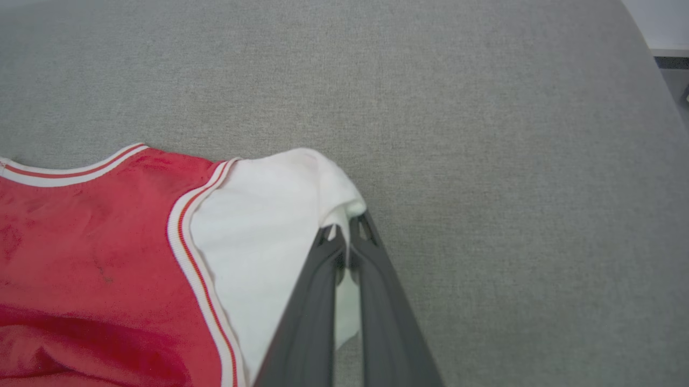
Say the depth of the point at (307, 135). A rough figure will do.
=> 0.20 metres from the camera.
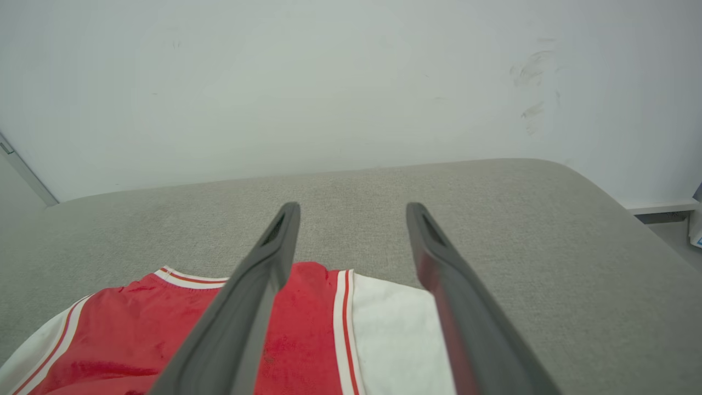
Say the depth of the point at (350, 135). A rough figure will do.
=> 0.64 metres from the camera.
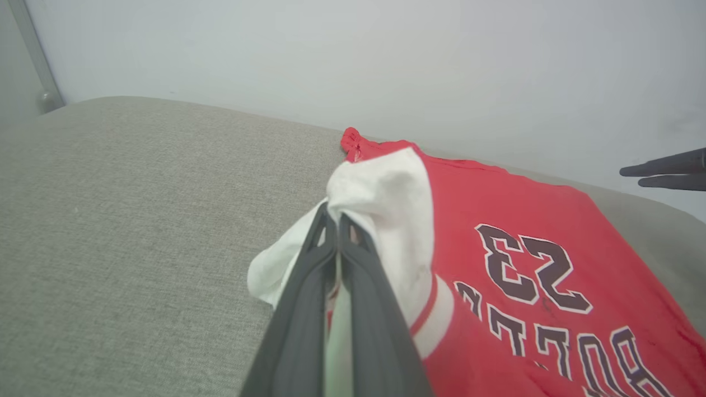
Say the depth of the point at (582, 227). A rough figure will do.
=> 0.32 metres from the camera.
